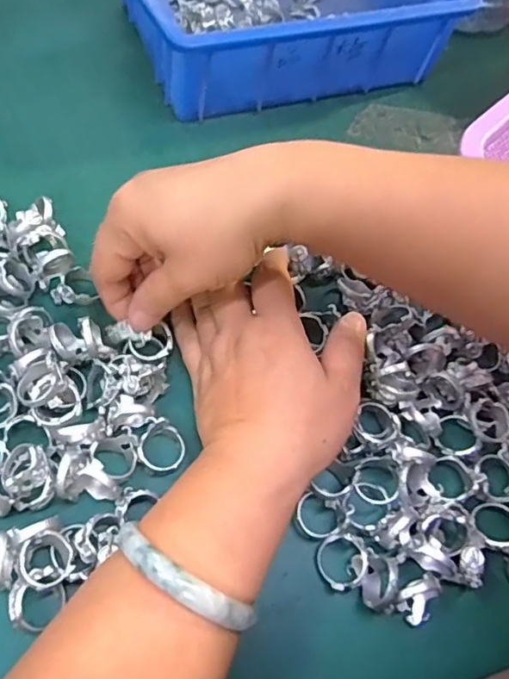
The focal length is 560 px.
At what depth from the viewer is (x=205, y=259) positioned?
25.9 cm

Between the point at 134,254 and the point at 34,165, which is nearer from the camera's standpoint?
the point at 134,254

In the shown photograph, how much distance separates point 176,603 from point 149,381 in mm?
127

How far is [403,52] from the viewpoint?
43.6cm

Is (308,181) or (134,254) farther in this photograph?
(134,254)

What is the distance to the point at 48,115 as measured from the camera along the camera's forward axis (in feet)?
1.284

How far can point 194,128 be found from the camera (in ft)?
1.362

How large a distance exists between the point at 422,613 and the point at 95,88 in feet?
1.314

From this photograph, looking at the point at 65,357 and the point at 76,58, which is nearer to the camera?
the point at 65,357

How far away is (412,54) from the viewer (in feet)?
1.451

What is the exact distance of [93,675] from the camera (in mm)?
195

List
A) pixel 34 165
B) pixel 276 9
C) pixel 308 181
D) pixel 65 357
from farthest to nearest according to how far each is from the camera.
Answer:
pixel 276 9, pixel 34 165, pixel 65 357, pixel 308 181

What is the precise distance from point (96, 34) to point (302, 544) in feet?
1.318

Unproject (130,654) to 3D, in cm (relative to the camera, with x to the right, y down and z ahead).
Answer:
(-4.5, 11.3, 20.0)

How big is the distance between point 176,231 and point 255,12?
0.305m

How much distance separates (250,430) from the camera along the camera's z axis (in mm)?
263

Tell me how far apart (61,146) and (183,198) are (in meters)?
0.183

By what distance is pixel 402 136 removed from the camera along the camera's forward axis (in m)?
0.448

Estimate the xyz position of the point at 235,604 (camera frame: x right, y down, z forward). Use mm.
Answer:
(-8, 104, 220)

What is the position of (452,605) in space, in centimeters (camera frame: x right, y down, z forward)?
(9.9, 13.4, 29.3)

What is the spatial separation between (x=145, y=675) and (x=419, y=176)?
21.8cm

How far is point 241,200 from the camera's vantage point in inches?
9.65

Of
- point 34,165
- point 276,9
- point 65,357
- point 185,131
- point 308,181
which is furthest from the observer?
point 276,9
